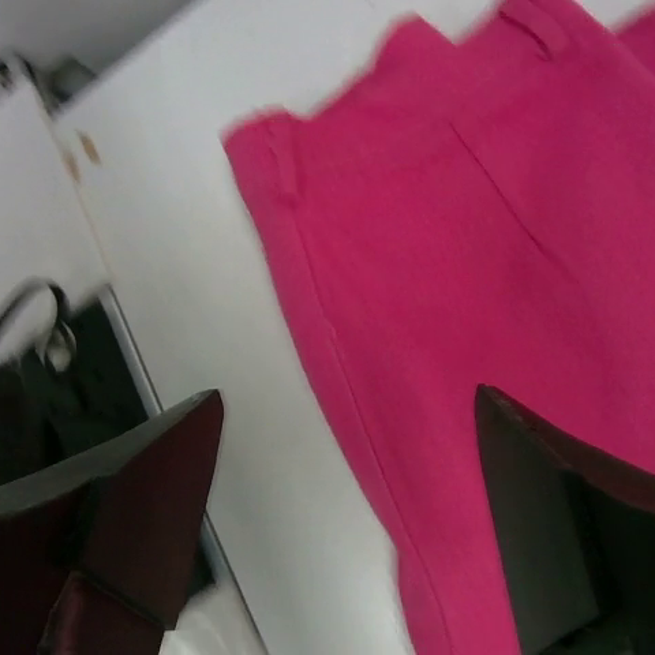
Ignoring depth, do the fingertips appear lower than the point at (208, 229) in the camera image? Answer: yes
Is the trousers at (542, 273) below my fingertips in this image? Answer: no
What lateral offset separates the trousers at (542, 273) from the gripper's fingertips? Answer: 9.4 centimeters right
